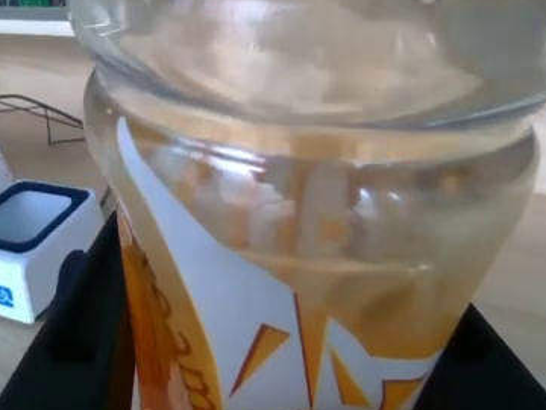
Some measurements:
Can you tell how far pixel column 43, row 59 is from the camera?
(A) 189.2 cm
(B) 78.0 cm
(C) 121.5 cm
(B) 78.0 cm
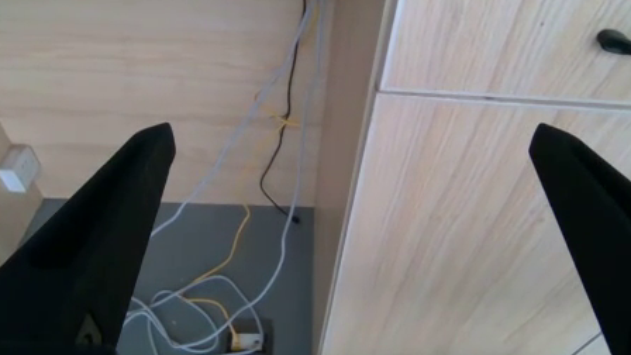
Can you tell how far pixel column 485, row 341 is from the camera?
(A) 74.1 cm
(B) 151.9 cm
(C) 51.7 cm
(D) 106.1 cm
(A) 74.1 cm
